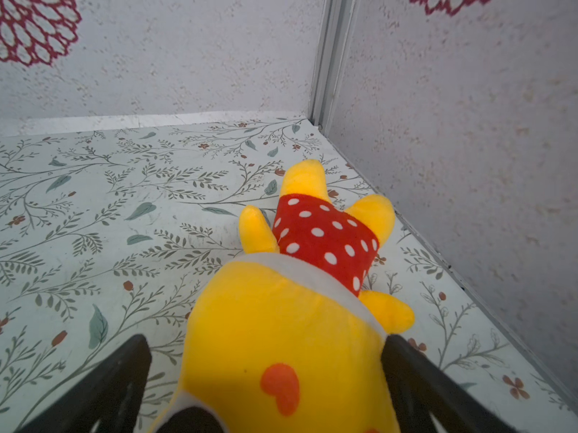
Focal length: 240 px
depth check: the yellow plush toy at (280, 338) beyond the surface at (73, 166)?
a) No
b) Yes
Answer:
a) No
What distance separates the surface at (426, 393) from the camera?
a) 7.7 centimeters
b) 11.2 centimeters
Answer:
a) 7.7 centimeters
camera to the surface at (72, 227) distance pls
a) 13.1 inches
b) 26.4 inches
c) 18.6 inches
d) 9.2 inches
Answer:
d) 9.2 inches
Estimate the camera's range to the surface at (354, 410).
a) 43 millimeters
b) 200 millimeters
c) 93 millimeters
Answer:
c) 93 millimeters
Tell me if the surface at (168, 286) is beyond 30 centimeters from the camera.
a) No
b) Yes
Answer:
a) No
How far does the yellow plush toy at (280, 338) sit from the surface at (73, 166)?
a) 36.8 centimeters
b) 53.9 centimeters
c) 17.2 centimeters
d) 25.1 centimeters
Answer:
a) 36.8 centimeters
